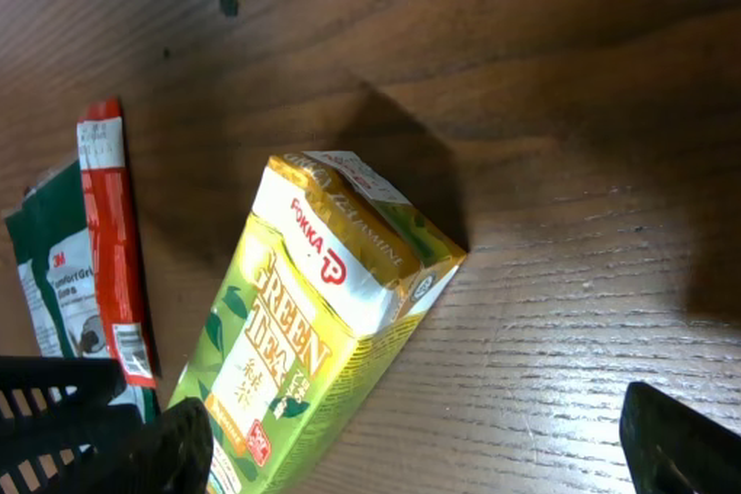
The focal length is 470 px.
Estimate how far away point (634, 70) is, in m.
0.110
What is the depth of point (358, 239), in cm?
11.9
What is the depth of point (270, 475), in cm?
15.7
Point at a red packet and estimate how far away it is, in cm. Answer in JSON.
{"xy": [99, 130], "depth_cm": 24.1}
